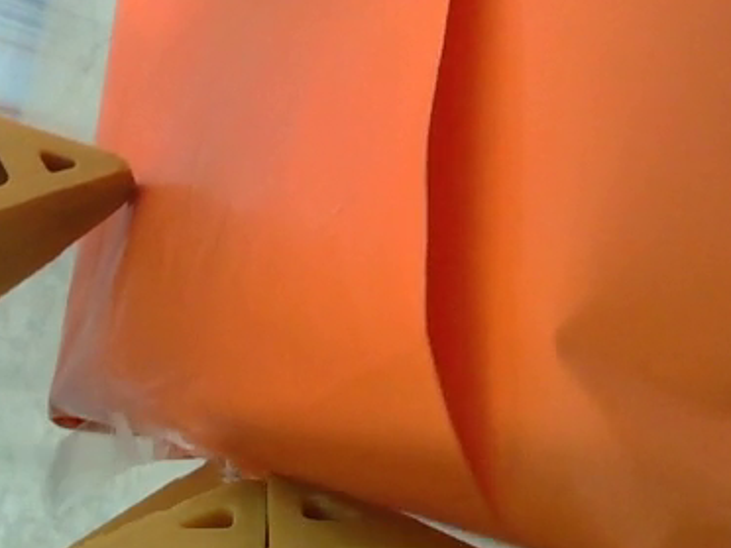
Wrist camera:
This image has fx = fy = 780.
The distance between the camera and the paper at <529, 122> comes out to six centimetres.
The range from the camera to point <468, 380> is six centimetres.
From the viewpoint of this photo, point <175, 226> is twelve centimetres away.
The distance between the lens and point <114, 545> is seven centimetres.
Between point <175, 226> and the paper at <529, 122>, the distance is seven centimetres.
Checking point <177, 54> against point <317, 519>, the one with less depth is point <317, 519>.
Measured point to point, point <317, 519> and point <177, 54> are nine centimetres apart.
